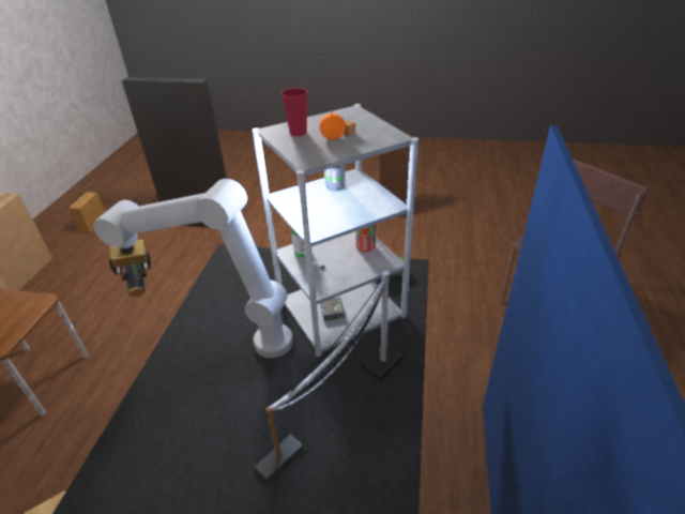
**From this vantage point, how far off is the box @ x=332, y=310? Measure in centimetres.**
163

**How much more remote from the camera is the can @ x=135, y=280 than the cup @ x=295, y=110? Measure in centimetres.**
31

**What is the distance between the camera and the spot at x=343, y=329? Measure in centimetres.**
160

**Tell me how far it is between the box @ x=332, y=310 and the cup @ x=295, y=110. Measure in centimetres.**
69

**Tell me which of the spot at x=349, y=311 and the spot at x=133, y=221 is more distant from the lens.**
spot at x=349, y=311

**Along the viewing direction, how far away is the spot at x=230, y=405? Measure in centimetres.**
139

